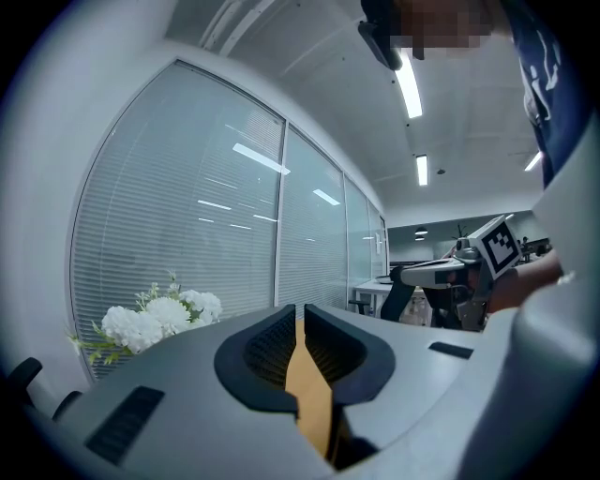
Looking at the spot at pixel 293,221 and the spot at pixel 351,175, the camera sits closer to the spot at pixel 293,221.
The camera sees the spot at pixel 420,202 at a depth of 3.55 m.
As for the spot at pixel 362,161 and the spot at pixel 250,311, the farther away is the spot at pixel 362,161.
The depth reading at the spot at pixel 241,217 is 0.78 m.
